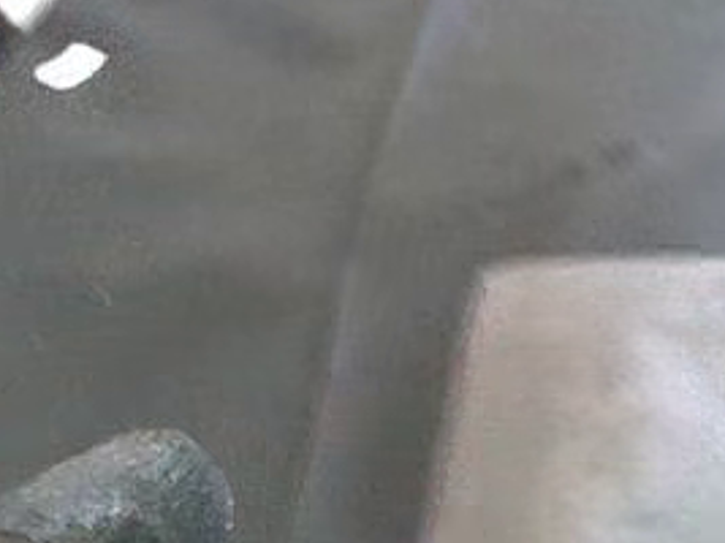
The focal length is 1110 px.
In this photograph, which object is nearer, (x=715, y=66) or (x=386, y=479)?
(x=386, y=479)

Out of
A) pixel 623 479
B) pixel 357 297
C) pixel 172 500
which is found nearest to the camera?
pixel 172 500

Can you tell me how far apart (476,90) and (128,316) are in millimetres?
97

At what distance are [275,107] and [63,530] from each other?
224mm

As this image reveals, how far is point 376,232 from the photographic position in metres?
0.23

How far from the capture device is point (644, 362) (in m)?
0.17

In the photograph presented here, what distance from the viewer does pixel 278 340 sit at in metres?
0.22

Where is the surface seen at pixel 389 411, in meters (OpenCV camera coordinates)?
(0.005, 0.024, 0.186)

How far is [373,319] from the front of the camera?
21.0 centimetres

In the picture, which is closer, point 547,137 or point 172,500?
point 172,500

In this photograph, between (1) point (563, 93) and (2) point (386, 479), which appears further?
(1) point (563, 93)

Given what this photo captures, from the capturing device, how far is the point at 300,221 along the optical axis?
24.7 cm

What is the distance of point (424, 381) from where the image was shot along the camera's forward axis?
189 mm

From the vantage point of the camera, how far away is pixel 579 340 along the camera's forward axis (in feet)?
0.59

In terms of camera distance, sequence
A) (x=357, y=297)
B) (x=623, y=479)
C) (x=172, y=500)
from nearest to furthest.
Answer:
(x=172, y=500) → (x=623, y=479) → (x=357, y=297)

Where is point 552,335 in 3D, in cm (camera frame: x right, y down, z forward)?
(3.2, 1.1, 18.4)

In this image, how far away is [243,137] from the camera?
28.7cm

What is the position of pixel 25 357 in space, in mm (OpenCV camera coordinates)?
(-72, 19, 245)

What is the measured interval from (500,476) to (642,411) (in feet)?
0.08

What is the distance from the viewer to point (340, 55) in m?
0.30

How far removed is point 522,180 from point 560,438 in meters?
0.08

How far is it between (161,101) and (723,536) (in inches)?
8.78
